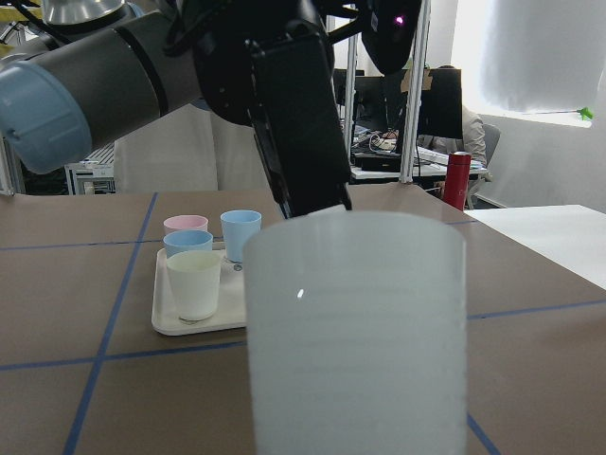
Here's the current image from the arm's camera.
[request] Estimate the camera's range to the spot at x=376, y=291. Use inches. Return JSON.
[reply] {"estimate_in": 6.2}
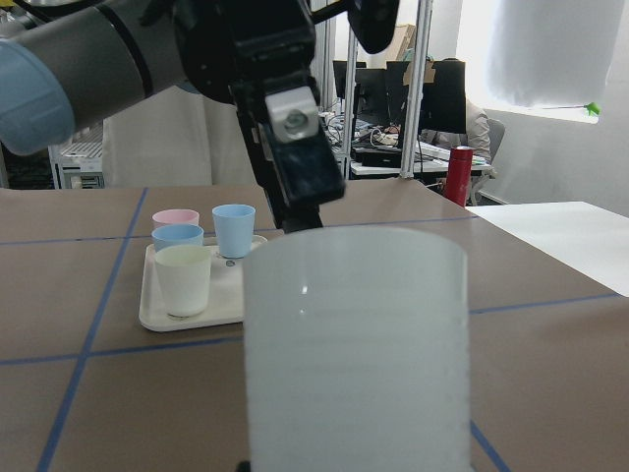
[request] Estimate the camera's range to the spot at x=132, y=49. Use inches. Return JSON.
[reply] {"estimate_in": 11.2}
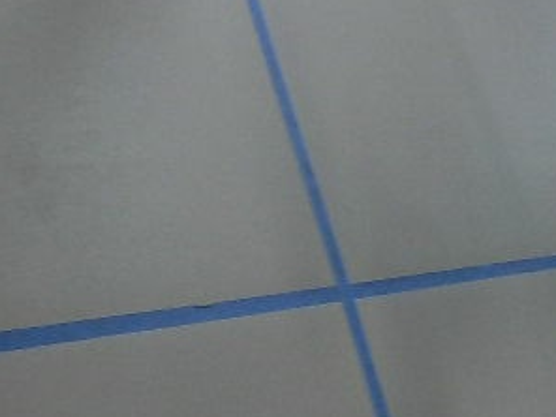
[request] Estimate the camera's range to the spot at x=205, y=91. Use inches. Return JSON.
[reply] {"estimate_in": 20.9}
